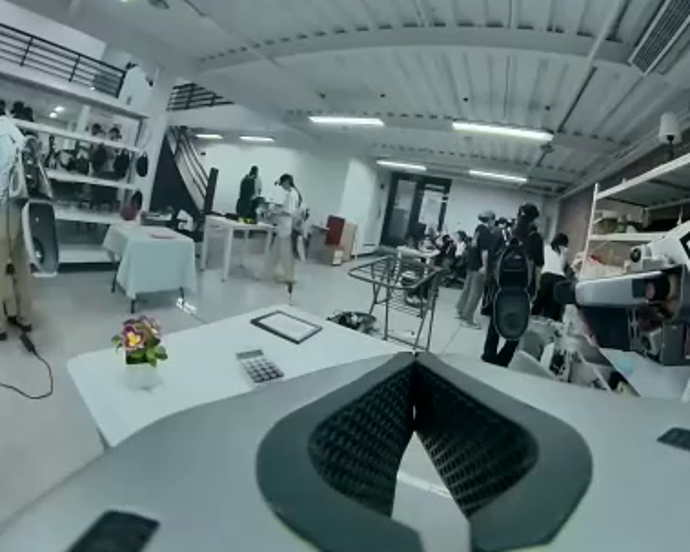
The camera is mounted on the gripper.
The depth of pixel (243, 157) exceeds that of pixel (605, 217) by 3.72 metres.
Pixel (605, 70) appears at a camera distance of 1.26 metres.
The direct distance between pixel (605, 70) and pixel (150, 232) works out to 4.52 metres.
